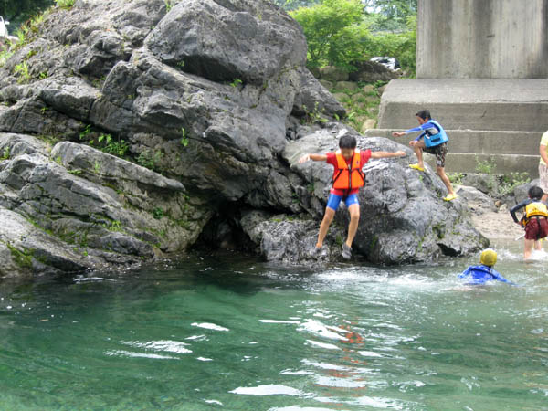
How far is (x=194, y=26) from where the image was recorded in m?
10.3

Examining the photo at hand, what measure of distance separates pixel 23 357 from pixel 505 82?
612 inches

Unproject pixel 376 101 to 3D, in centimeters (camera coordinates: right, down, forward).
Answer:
(382, -385, 2117)

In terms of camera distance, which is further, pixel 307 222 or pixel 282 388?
pixel 307 222

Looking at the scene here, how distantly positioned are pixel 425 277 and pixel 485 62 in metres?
11.0

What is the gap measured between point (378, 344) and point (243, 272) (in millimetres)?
3916

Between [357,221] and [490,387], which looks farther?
[357,221]

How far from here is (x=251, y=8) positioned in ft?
39.0

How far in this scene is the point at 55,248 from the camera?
8.64 meters

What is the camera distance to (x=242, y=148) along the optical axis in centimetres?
1019

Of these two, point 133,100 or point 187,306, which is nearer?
point 187,306

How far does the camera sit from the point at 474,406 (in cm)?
384

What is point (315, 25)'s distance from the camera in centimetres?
2197

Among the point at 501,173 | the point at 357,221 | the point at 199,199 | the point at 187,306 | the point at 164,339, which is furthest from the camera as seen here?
the point at 501,173

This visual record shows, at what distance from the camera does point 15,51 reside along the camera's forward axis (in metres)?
13.5

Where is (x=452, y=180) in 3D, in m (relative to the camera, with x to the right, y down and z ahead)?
(4.50, -0.63, 14.36)

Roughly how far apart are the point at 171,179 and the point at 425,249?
4.61 metres

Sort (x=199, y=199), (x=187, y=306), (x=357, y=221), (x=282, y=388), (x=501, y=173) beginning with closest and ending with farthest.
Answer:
(x=282, y=388), (x=187, y=306), (x=357, y=221), (x=199, y=199), (x=501, y=173)

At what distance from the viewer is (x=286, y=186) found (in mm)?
10758

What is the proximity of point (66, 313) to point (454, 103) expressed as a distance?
41.9 feet

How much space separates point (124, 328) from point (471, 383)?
11.0 feet

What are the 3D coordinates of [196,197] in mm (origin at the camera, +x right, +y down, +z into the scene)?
(-1480, -149, 10922)

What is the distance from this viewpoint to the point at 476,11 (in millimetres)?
17016
